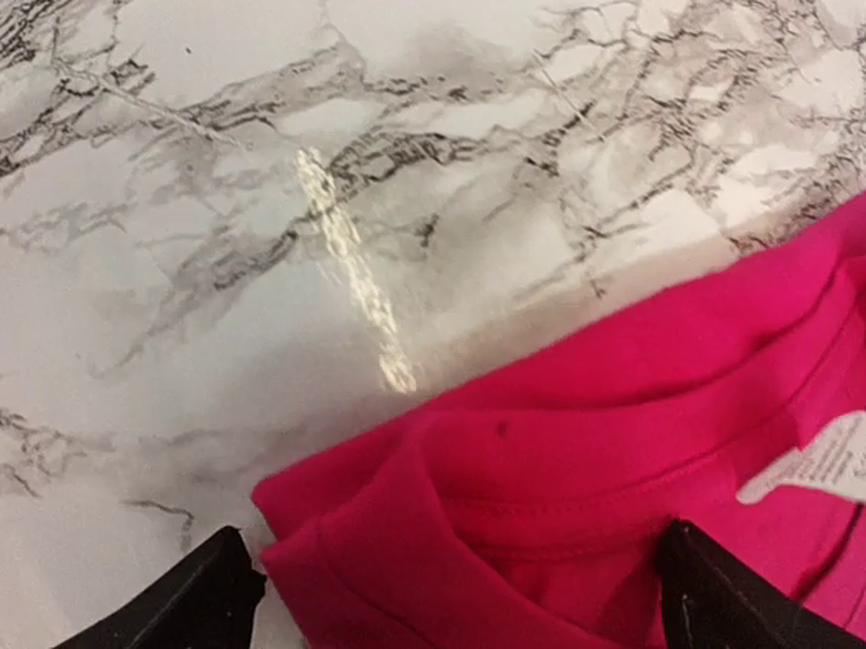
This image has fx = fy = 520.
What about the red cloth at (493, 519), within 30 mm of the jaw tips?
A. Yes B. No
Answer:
A
